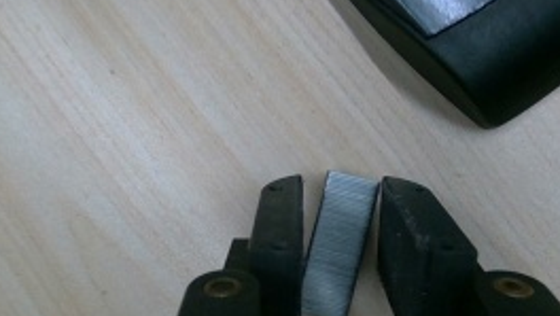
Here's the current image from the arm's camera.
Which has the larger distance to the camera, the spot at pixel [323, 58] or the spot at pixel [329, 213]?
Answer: the spot at pixel [323, 58]
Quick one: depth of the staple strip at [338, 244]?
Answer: 0.09 metres
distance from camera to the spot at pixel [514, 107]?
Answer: 0.11 metres
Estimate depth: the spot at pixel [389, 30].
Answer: 0.11 metres
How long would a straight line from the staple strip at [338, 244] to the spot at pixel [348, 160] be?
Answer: 0.03 metres
